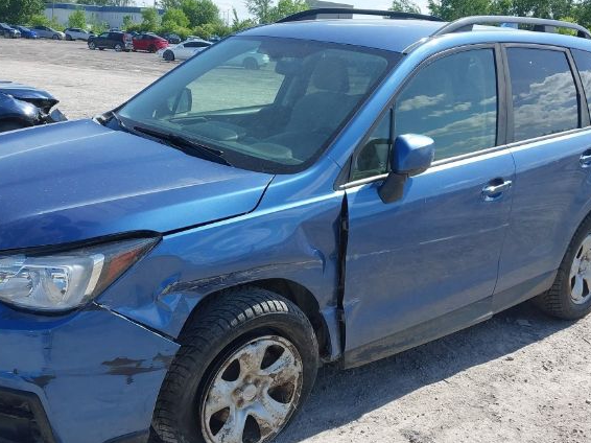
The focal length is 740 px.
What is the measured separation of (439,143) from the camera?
3.84 m

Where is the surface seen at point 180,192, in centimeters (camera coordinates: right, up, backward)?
(-46, 11, -295)

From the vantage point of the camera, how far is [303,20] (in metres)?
4.92

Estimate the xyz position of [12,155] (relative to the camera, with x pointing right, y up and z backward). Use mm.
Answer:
(-1363, 319, -3495)

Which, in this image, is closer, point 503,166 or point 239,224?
point 239,224

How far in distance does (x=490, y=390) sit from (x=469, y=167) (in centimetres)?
124

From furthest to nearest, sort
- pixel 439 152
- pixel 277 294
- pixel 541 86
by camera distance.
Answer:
pixel 541 86 → pixel 439 152 → pixel 277 294

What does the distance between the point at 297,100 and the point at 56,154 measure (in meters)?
1.22

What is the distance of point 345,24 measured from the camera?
14.2 feet

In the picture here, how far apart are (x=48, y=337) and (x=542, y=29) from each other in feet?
14.0

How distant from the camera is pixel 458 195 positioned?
3828 mm

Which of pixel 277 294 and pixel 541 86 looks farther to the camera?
pixel 541 86

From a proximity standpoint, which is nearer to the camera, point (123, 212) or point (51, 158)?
point (123, 212)

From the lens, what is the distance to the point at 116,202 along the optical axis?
284 centimetres

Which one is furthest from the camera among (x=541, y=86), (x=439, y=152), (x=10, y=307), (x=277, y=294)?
(x=541, y=86)

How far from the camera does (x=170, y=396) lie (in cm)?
286

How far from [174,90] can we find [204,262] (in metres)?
1.76

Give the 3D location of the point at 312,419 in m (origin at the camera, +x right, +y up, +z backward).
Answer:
(0.08, -0.97, -3.67)

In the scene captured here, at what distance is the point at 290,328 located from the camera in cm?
318

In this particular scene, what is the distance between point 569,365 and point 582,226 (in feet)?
2.97

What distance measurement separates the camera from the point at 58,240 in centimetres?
263

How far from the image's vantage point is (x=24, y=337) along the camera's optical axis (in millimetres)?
2515

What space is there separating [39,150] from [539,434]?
282 cm
